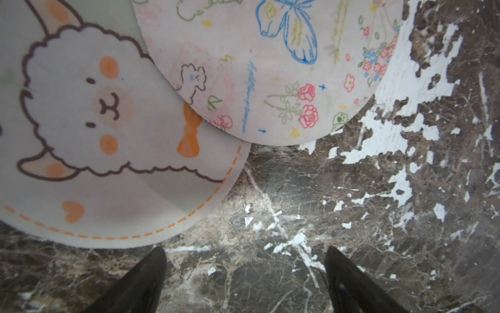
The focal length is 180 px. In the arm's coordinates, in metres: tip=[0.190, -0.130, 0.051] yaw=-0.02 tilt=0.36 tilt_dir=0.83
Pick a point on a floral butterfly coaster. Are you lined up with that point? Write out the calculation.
Floral butterfly coaster: pixel (271, 67)
Where the gripper would land: (233, 214)
Gap right in the image ≈ 0.027 m
Gap up in the image ≈ 0.099 m
Image right, in the arm's axes = (cos(yaw), sin(yaw)) = (cos(-0.02), sin(-0.02)) = (1.000, -0.020)
Image up, in the arm's axes = (-sin(yaw), cos(yaw)) = (0.020, 1.000)
Move = gap right · image right + gap up · image up = 0.027 · (1.000, -0.020) + 0.099 · (0.020, 1.000) = (0.029, 0.098) m
Target = tip + move = (0.190, -0.130) + (0.029, 0.098) = (0.219, -0.032) m
Length of the move = √(0.029² + 0.098²) = 0.102 m
Lined up (within 0.02 m)? 0.102 ≥ 0.02, so no
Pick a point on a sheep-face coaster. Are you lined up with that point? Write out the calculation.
Sheep-face coaster: pixel (94, 136)
Where the gripper would land: (233, 214)
Gap right in the image ≈ -0.081 m
Gap up in the image ≈ 0.058 m
Image right, in the arm's axes = (cos(yaw), sin(yaw)) = (cos(-0.02), sin(-0.02)) = (1.000, -0.020)
Image up, in the arm's axes = (-sin(yaw), cos(yaw)) = (0.020, 1.000)
Move = gap right · image right + gap up · image up = -0.081 · (1.000, -0.020) + 0.058 · (0.020, 1.000) = (-0.080, 0.060) m
Target = tip + move = (0.190, -0.130) + (-0.080, 0.060) = (0.110, -0.070) m
Length of the move = √((-0.080)² + 0.060²) = 0.100 m
Lined up (within 0.02 m)? 0.100 ≥ 0.02, so no
